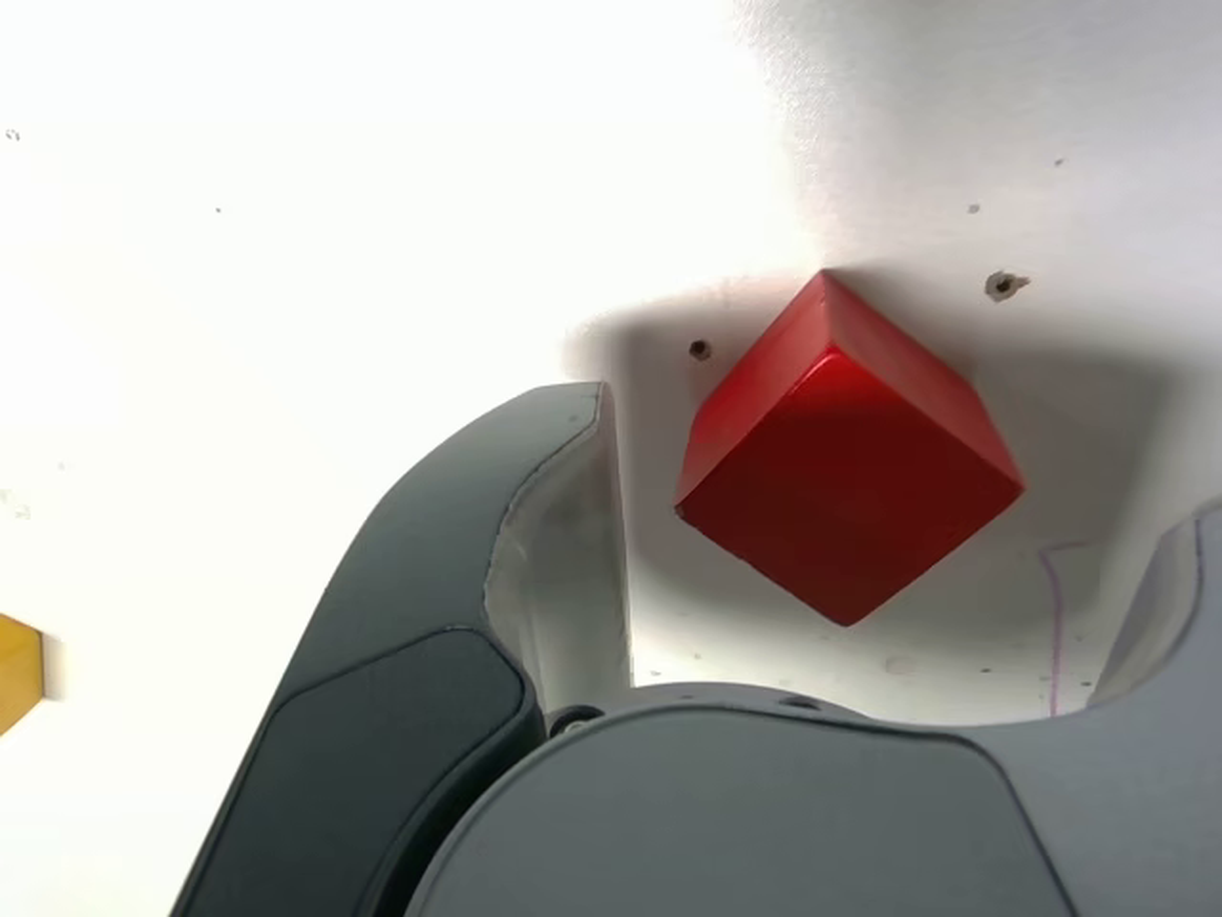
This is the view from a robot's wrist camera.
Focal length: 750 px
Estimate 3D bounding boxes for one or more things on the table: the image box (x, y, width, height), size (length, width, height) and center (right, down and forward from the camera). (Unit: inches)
1. red cube: [676, 273, 347, 352], [1.6, 1.6, 1.6], [1.6, -0.2, 5.4] in

